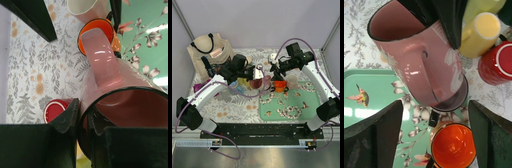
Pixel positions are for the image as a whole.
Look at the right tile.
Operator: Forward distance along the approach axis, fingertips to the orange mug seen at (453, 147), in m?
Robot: I'd say 0.054 m.
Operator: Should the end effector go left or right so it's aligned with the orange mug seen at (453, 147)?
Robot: The answer is right.
